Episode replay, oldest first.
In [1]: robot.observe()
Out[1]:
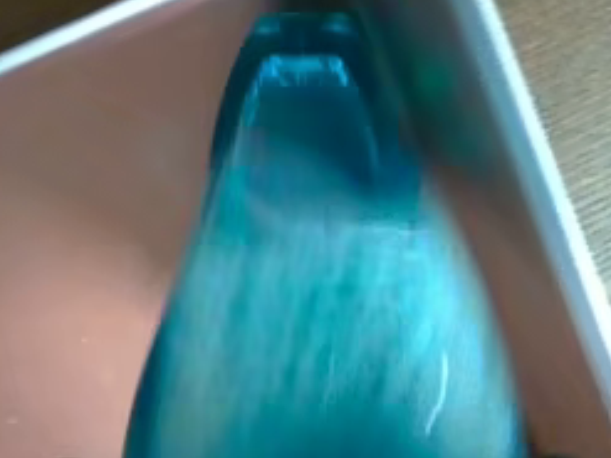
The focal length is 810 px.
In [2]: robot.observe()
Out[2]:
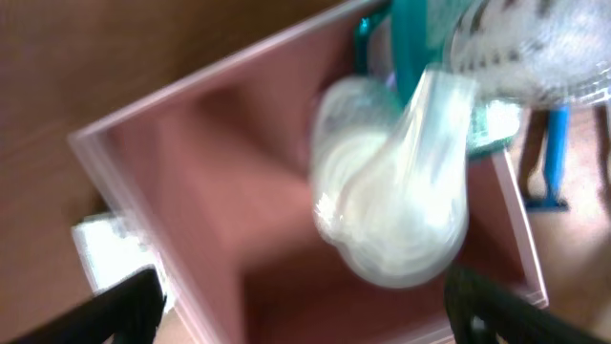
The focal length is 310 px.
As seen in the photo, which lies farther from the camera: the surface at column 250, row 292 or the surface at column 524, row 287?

the surface at column 250, row 292

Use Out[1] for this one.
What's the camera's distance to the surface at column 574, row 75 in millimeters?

207 mm

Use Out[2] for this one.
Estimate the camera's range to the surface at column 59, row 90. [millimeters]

236 mm

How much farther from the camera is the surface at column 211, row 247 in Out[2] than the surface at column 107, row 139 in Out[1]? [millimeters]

43 mm

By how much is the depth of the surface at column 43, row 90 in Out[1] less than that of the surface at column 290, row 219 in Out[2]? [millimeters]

65 mm

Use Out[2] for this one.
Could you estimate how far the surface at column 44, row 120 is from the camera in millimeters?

241 mm

